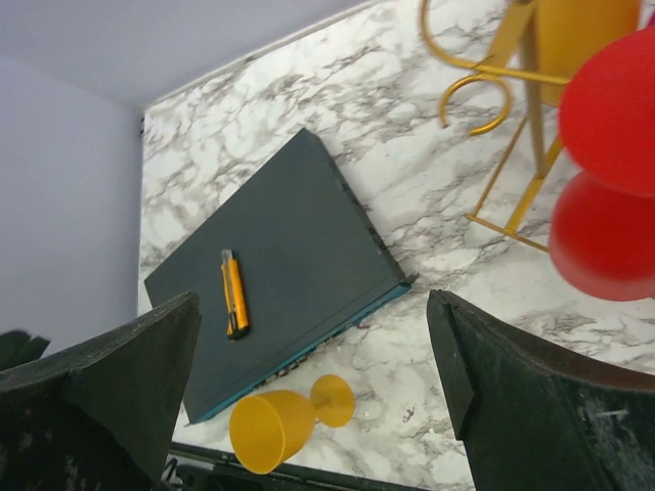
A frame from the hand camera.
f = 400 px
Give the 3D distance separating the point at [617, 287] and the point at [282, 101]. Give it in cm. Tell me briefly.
Around 59.5 centimetres.
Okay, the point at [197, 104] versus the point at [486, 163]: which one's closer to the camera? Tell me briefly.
That would be the point at [486, 163].
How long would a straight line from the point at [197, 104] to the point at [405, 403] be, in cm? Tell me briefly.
Approximately 69.0 centimetres.
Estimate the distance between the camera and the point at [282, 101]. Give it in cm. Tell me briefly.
The camera is 70.2 centimetres from the point at [282, 101].
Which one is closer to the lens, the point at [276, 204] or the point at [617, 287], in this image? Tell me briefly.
The point at [617, 287].
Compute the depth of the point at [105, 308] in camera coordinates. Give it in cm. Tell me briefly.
Its depth is about 83.9 centimetres.
